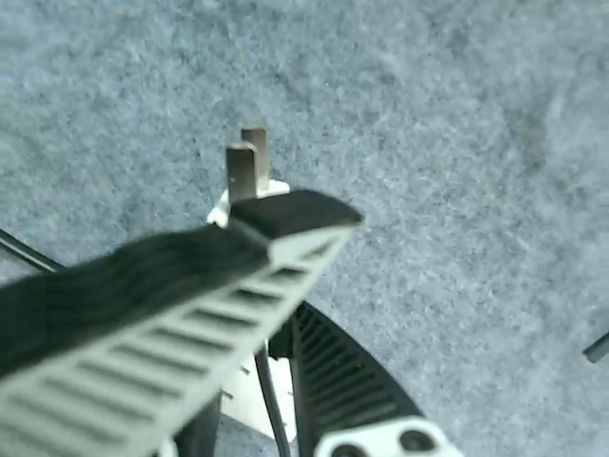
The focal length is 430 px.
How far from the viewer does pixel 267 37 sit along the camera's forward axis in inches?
6.30

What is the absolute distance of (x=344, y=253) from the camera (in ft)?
0.564

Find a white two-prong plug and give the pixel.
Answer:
(245,172)

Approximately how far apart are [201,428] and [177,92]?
0.397 ft

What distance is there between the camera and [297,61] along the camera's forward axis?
161mm

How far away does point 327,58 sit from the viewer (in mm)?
161

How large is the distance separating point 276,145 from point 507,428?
15.2 centimetres

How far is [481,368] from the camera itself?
0.584ft

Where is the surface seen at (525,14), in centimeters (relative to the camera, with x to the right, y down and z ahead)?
(8.5, -7.8, 16.1)

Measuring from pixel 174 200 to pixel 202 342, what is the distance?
0.114 meters

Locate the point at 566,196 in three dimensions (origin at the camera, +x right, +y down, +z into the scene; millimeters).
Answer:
(105, -11, 170)

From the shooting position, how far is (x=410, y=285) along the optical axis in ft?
0.569

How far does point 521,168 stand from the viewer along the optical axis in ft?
0.552

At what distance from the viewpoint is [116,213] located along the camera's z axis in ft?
0.549

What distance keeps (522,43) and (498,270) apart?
0.087m
